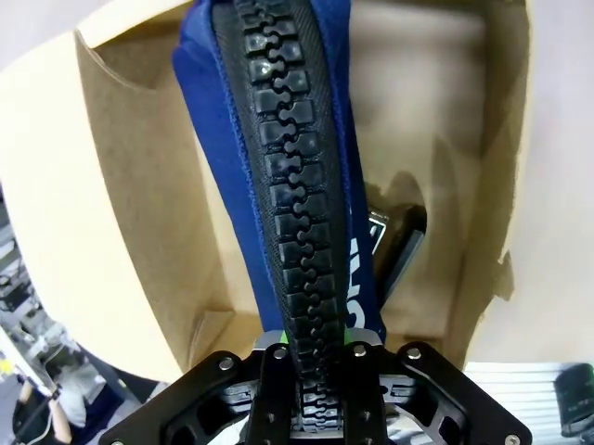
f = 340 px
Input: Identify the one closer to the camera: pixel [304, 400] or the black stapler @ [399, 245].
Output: Pixel [304, 400]
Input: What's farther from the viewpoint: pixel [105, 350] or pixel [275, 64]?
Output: Pixel [105, 350]
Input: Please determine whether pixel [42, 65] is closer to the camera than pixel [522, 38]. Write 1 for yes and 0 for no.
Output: 0
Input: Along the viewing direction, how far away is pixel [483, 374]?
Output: 17.3 inches
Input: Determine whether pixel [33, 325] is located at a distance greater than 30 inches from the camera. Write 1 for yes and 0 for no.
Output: 1
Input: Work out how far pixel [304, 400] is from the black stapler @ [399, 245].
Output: 4.6 inches
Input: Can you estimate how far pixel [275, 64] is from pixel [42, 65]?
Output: 5.7 inches
